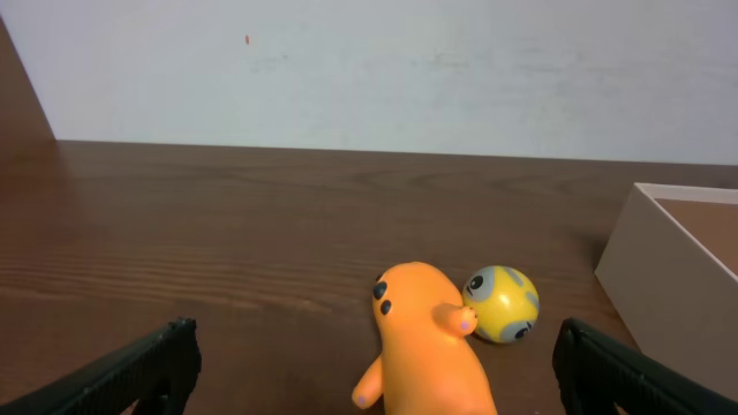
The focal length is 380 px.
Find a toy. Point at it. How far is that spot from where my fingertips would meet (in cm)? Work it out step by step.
Where the fingertips would meet: at (367, 341), depth ≈ 9.5 cm
Toy: at (501, 294), depth ≈ 28.0 cm
Forward = object depth − fingertip depth = 28.0 − 9.5 = 18.5 cm
Right of the fingertips ≈ 9.8 cm
Down from the fingertips ≈ 3.1 cm
Straight-line distance = √(forward² + right² + down²) = √(18.5² + 9.8² + 3.1²) = 21.2 cm
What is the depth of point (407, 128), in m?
0.594
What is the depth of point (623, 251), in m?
0.332
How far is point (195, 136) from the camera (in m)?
0.609
